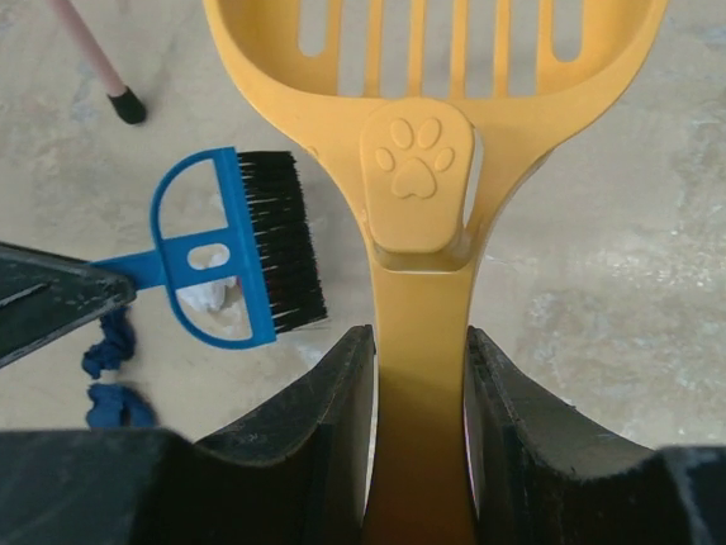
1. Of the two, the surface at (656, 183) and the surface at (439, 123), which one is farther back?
The surface at (656, 183)
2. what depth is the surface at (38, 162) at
49.3 centimeters
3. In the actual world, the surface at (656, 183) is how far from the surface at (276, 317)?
22.8 centimeters
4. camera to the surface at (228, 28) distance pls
11.7 centimeters
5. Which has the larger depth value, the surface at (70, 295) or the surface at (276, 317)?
The surface at (276, 317)
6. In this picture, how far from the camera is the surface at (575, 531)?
4.9 centimeters
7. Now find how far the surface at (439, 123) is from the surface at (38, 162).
49.4 centimeters
